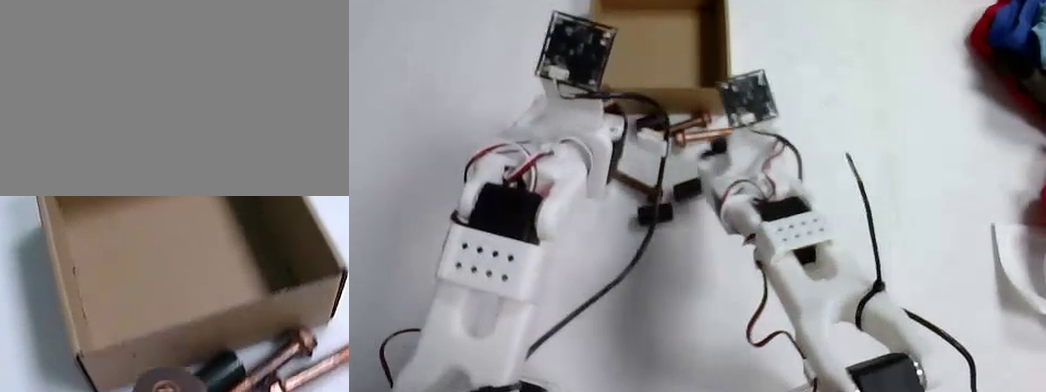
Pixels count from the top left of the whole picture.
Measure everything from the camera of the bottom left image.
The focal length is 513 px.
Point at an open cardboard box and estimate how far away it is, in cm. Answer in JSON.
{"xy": [180, 249], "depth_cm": 37.5}
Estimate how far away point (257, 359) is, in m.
0.323
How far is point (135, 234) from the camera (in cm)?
38.6
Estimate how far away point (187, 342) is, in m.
0.299
